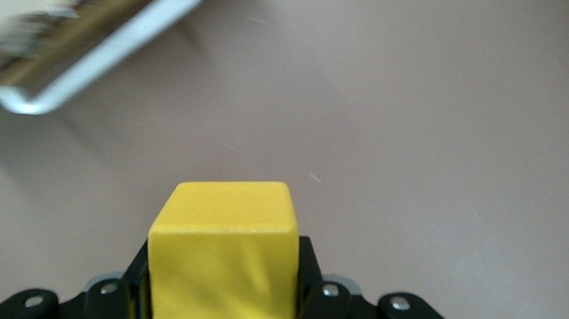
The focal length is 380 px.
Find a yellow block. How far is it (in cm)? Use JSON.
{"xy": [222, 244], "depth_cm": 13.5}
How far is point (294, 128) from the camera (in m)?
0.427
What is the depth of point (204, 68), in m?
0.422
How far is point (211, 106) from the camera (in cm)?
42.5
